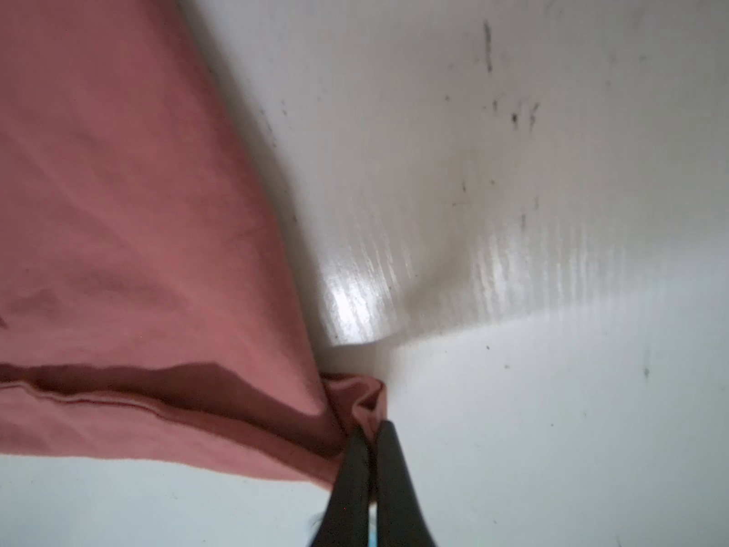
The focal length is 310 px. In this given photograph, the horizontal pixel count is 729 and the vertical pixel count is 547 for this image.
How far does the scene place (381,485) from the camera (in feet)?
0.226

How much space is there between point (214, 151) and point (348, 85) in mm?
39

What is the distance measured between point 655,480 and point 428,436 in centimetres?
9.4

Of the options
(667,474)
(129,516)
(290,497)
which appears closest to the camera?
(667,474)

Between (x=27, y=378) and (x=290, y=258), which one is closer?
(x=290, y=258)

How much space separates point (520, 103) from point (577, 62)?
1.4 centimetres

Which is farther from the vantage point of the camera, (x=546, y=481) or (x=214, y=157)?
(x=546, y=481)

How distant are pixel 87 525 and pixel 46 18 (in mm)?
284

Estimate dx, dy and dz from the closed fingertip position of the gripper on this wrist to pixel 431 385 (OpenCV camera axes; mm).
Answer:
(25, -8, 24)

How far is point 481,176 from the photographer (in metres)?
0.084

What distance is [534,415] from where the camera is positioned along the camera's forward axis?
0.391 feet

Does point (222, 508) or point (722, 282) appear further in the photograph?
point (222, 508)

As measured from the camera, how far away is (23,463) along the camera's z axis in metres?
0.188

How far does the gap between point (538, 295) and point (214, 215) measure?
0.102 m

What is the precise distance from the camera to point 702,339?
0.315 ft

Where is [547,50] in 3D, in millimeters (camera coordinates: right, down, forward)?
(43, -49, 70)

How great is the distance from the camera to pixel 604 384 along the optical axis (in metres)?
0.108

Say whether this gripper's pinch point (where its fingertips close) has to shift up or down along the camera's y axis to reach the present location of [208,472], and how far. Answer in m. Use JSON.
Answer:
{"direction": "down", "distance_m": 0.050}

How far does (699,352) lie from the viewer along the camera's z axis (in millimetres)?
98

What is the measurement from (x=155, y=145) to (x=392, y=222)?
6.7 cm

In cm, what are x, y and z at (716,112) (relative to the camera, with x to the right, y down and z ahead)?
(8.4, -3.6, 7.0)

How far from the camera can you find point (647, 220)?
0.272 ft

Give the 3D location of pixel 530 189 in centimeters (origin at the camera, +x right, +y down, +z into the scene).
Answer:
(4.6, -2.2, 8.4)

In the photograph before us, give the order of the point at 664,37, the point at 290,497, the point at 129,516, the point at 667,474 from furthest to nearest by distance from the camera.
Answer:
the point at 129,516
the point at 290,497
the point at 667,474
the point at 664,37

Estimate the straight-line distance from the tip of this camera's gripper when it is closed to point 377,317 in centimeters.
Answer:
3.7

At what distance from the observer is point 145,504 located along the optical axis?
0.192 metres

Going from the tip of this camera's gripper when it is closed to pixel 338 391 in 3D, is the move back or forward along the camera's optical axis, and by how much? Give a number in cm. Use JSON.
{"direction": "forward", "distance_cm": 2.5}
